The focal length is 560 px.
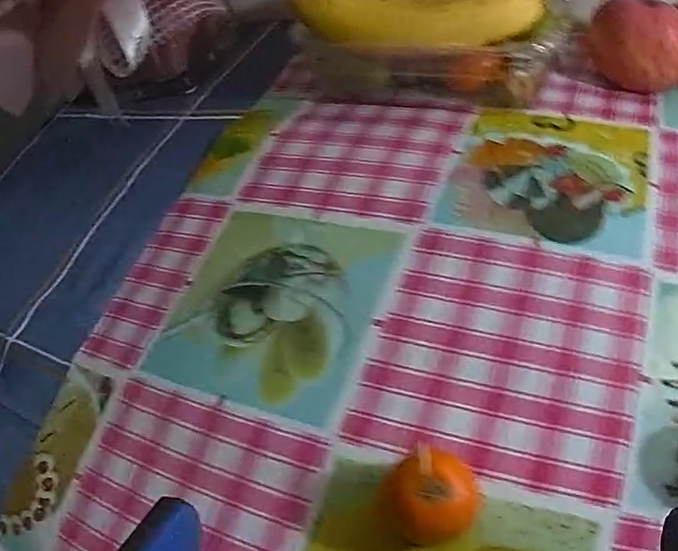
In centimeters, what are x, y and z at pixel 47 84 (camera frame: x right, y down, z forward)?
(-23.1, -15.2, 37.4)

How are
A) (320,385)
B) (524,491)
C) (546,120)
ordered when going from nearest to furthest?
(524,491) < (320,385) < (546,120)

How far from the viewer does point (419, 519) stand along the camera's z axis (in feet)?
0.589

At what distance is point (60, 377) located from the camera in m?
0.296

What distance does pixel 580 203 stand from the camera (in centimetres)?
28.1

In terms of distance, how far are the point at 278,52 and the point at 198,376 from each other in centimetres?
31.8

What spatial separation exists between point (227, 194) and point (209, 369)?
0.127 m

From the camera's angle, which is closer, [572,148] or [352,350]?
[352,350]

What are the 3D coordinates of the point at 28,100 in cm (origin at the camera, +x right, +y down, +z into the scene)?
(-25.2, -14.4, 38.0)

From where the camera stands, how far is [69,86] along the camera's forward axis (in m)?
0.388

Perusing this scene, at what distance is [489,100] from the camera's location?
352mm

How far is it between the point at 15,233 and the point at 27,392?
0.170m

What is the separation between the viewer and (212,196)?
356 mm

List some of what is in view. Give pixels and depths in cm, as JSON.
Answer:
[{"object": "lone small orange", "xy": [431, 496], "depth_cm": 18.0}, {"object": "checked tabletop", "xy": [508, 318], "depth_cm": 25.1}]

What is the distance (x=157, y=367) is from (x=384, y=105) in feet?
0.755

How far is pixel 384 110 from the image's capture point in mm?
374

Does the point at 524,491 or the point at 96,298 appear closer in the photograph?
the point at 524,491

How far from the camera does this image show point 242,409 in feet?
0.836
